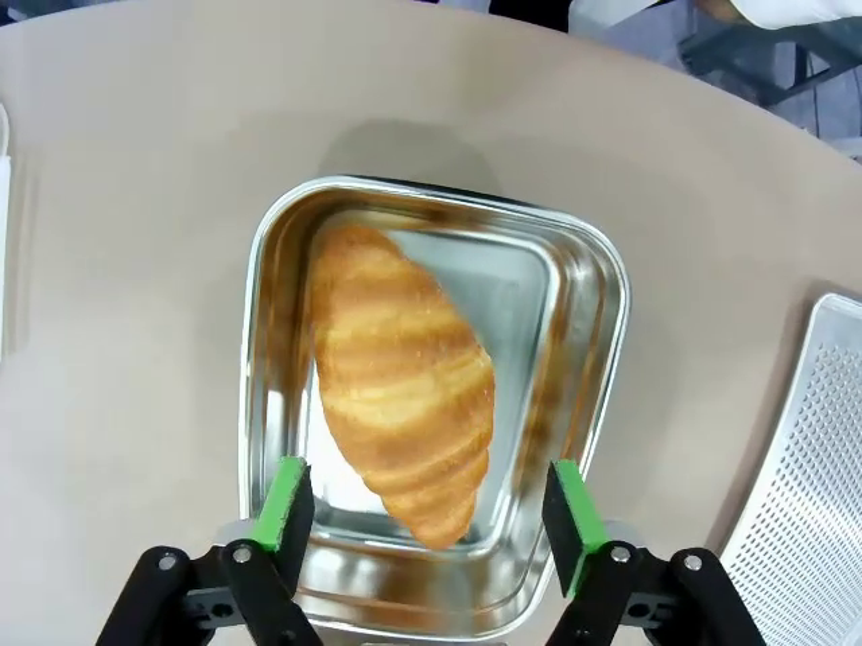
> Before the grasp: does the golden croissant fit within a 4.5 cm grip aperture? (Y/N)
N.
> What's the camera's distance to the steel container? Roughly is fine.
Around 18 cm.
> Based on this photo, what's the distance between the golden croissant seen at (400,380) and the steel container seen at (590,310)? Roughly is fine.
Around 8 cm.
